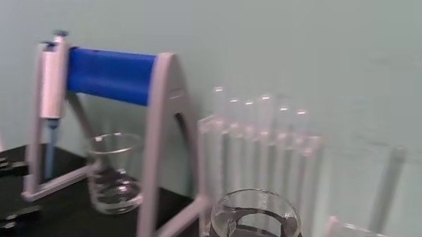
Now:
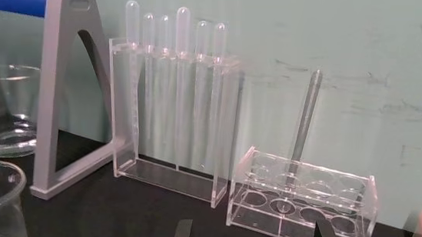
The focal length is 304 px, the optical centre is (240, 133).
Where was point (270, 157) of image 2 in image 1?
[352, 228]
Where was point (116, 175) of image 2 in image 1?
[201, 236]
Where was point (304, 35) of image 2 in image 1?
[385, 113]
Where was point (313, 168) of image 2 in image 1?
out of view
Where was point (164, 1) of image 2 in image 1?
[246, 79]
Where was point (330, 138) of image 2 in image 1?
[416, 212]
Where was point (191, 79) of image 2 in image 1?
[271, 149]
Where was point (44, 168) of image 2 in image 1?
[146, 231]
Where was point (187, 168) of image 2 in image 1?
[266, 229]
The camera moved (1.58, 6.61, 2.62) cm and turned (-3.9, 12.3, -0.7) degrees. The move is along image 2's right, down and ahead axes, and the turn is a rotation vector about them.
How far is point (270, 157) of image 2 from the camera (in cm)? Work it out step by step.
In image 1: (352, 228)
Lens distortion: small
With the camera's turn undone = (352, 228) rotated by (3.9, -12.3, 0.7) degrees = (280, 202)
Disparity in y = 202 − 157 = 45 px
Pixels from centre = 202 − 133 = 69 px
Depth = (focal length × move down − pixels from centre × move ahead) ÷ disparity = (304 × 6.61 − 69 × 2.62) ÷ 45 = (2009.44 − 180.78) ÷ 45 = 1828.66 ÷ 45 = 40.6 cm
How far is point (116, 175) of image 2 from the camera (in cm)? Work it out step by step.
In image 1: (201, 236)
Lens distortion: small
With the camera's turn undone = (201, 236) rotated by (3.9, -12.3, 0.7) degrees = (132, 217)
Disparity in y = 217 − 175 = 42 px
Pixels from centre = 217 − 133 = 84 px
Depth = (focal length × move down − pixels from centre × move ahead) ÷ disparity = (304 × 6.61 − 84 × 2.62) ÷ 42 = (2009.44 − 220.08) ÷ 42 = 1789.36 ÷ 42 = 42.6 cm
